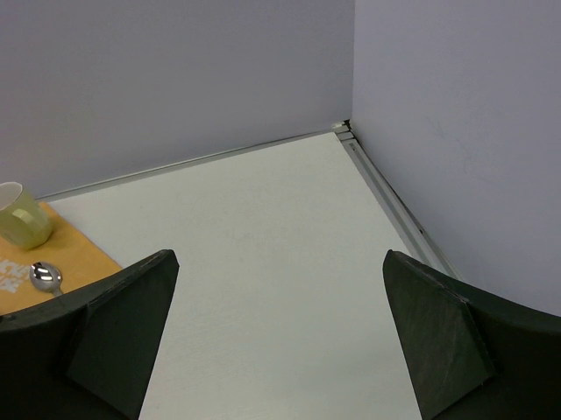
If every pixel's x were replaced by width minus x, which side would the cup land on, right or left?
right

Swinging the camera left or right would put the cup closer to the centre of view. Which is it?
left

